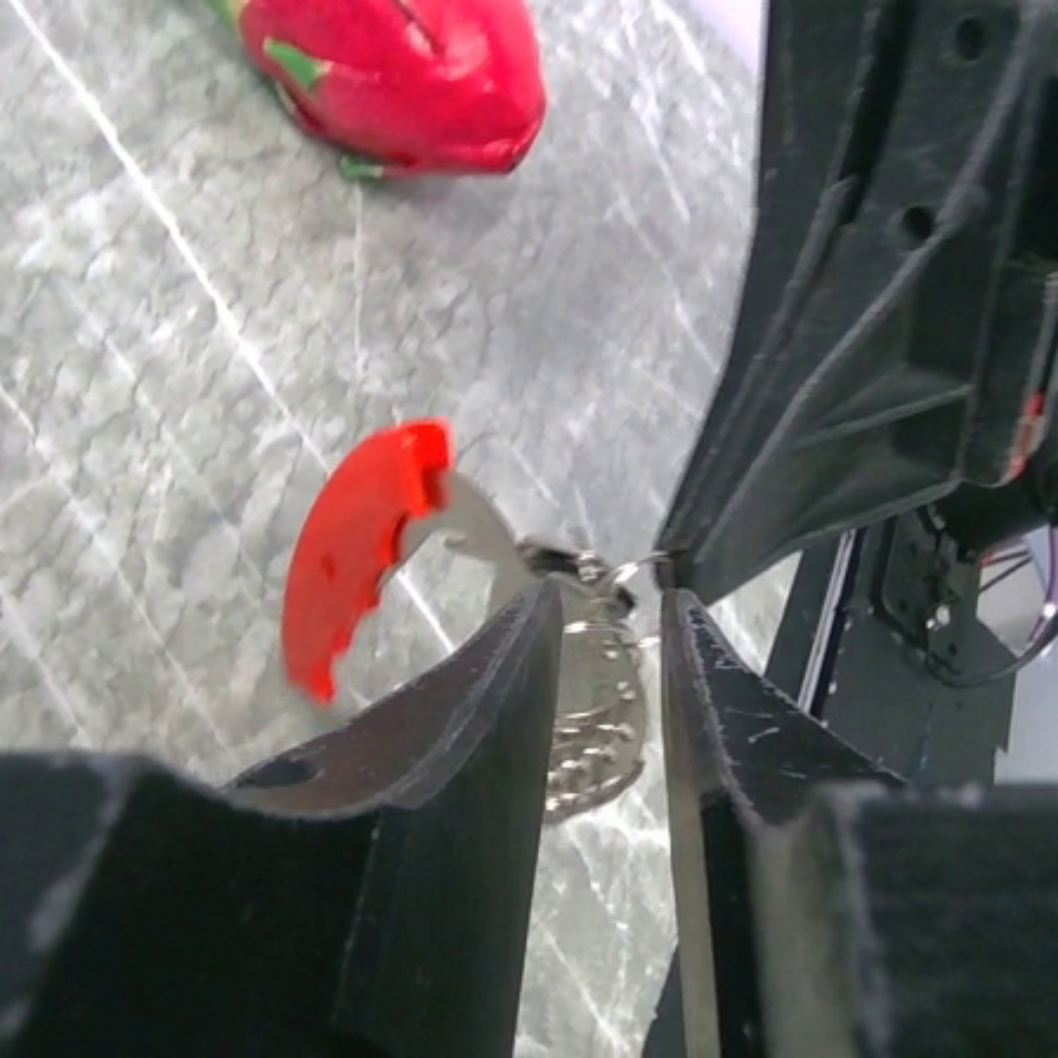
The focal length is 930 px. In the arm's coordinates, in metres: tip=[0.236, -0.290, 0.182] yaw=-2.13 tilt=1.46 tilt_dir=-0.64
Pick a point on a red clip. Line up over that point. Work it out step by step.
Red clip: pixel (360, 544)
Where the gripper would land: (571, 629)
Offset right in the image ≈ -0.019 m
Offset up in the image ≈ 0.042 m
Image right, in the arm's axes = (cos(yaw), sin(yaw)) = (cos(-2.13), sin(-2.13)) = (-0.531, -0.848)
Image up, in the arm's axes = (-sin(yaw), cos(yaw)) = (0.848, -0.531)
Move = offset right × image right + offset up × image up = -0.019 × (-0.531, -0.848) + 0.042 × (0.848, -0.531) = (0.046, -0.006) m
Target = tip + move = (0.236, -0.290) + (0.046, -0.006) = (0.282, -0.296) m
Length of the move = √(0.046² + (-0.006)²) = 0.046 m
Lined up before moving (within 0.02 m)? 0.046 ≥ 0.02, so no
